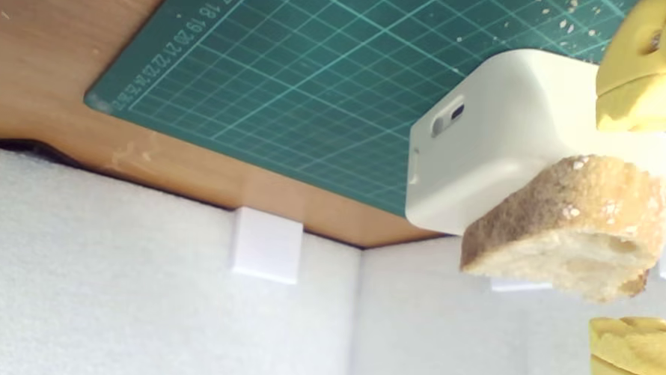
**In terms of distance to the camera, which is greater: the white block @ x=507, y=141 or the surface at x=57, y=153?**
The surface at x=57, y=153

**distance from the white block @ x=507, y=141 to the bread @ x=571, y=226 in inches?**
Approximately 1.8 inches

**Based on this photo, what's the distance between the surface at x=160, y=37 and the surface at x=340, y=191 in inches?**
Approximately 8.4 inches

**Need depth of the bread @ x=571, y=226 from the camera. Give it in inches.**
Approximately 8.8 inches

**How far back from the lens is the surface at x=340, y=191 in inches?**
Approximately 17.8 inches

